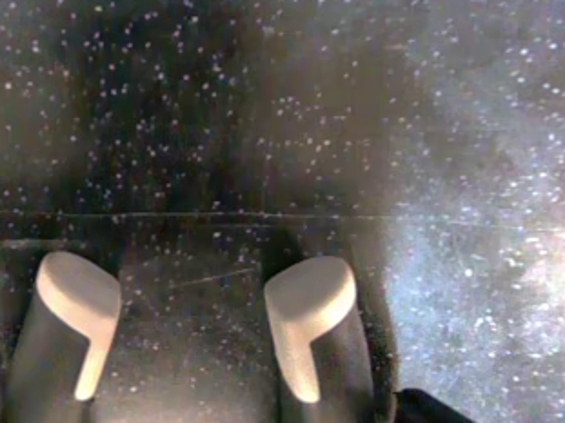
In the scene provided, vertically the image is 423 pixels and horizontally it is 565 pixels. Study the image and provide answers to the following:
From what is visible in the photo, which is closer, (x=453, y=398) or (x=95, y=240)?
(x=95, y=240)

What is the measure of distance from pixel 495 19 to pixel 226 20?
0.127 ft

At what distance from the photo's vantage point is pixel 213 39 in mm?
82

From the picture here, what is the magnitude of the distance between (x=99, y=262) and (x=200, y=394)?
0.095 ft

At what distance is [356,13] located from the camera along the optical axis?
0.283 feet

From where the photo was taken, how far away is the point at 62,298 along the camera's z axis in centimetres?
7.6

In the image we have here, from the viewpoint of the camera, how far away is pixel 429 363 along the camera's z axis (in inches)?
4.17

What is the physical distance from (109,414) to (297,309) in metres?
0.038

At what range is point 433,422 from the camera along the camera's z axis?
8.8 centimetres

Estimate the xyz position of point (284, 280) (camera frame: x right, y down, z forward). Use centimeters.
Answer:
(0.0, 1.0, 9.0)

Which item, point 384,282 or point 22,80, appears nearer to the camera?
point 22,80

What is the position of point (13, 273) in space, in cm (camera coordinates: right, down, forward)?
(-4.1, 0.9, 8.4)

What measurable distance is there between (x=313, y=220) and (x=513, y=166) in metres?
0.032

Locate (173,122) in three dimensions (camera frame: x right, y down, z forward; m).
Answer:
(-0.016, -0.013, 0.084)

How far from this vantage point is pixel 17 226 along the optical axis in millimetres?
82

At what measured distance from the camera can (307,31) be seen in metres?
0.085

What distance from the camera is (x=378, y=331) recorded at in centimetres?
10.2

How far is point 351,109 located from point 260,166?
0.051 feet

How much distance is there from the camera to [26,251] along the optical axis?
0.083 m
